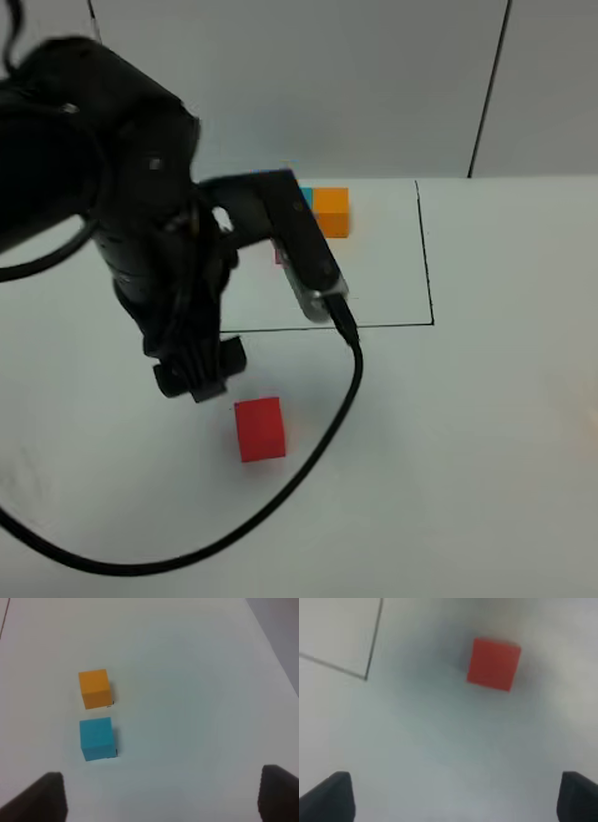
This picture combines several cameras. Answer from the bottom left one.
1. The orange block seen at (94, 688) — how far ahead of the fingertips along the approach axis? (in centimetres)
28.6 cm along the approach axis.
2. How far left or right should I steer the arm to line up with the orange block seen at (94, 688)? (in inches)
That's 2.9 in to the left.
